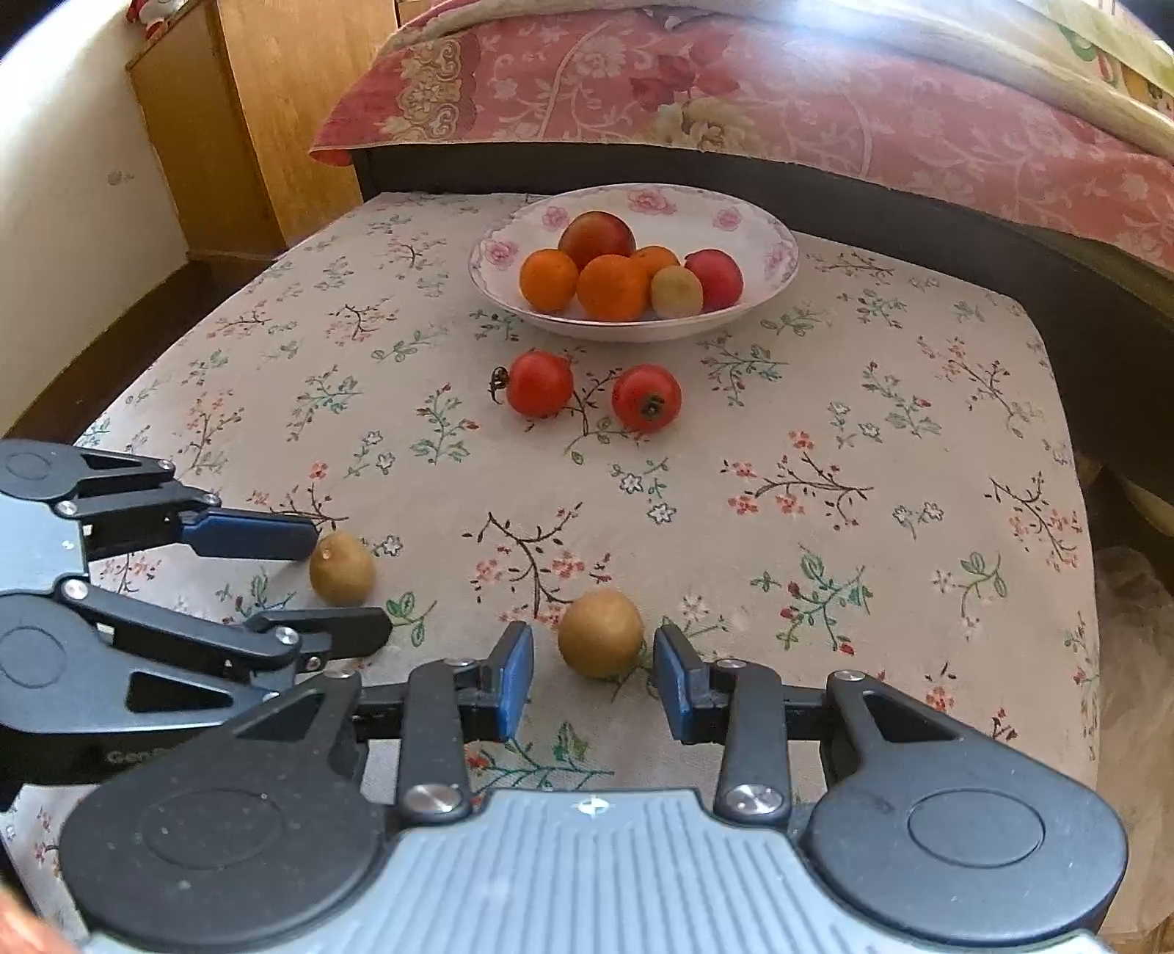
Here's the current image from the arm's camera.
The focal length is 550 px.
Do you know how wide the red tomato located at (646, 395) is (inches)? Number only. 1.1
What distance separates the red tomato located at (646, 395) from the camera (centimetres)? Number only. 21.1
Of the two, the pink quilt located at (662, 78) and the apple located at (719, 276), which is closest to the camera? apple
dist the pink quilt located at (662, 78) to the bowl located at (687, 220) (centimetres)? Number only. 12.1
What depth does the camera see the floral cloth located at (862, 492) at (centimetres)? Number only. 19.8
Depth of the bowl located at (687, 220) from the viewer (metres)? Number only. 0.319
